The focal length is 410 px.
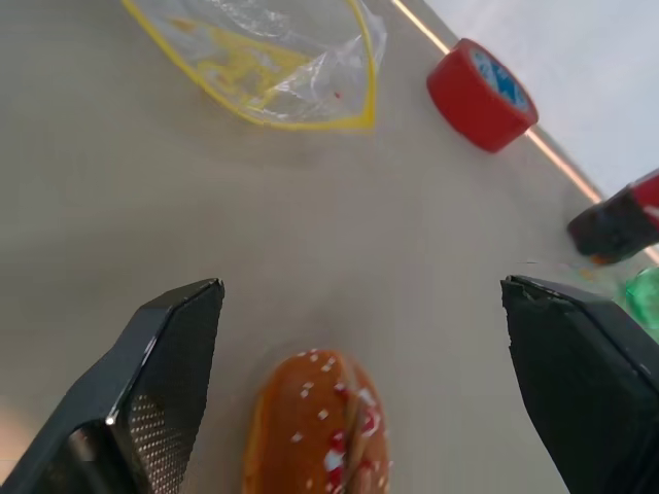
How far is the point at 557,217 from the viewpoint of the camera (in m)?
0.43

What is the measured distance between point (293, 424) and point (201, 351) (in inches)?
2.36

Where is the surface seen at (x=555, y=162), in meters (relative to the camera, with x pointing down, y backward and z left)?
(-0.112, -0.525, -0.302)

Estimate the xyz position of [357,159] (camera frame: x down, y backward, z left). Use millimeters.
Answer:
(-59, -270, -23)

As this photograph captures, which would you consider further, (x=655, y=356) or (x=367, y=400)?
(x=367, y=400)

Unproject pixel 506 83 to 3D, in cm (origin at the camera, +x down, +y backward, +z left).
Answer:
(-17.6, -43.0, -19.5)

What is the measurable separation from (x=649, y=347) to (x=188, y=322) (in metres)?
0.08

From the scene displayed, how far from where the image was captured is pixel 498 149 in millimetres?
419

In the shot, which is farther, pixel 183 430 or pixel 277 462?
pixel 277 462

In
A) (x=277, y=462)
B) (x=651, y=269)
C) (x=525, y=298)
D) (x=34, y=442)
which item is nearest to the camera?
(x=34, y=442)

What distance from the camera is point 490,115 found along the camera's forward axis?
0.38 metres

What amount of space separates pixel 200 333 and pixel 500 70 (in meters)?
0.46

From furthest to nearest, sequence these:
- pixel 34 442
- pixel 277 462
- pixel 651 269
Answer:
1. pixel 651 269
2. pixel 277 462
3. pixel 34 442

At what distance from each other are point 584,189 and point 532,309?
55.1cm

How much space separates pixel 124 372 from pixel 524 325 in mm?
78

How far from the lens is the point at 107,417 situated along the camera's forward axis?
55 millimetres

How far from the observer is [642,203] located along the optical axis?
1.185 ft

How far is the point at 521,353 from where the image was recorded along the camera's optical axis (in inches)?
3.50

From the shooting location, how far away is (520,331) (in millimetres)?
89

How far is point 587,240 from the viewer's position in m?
0.40

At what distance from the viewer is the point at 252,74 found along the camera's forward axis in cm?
24.7

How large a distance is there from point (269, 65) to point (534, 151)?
38.2 centimetres

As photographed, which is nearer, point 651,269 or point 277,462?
point 277,462
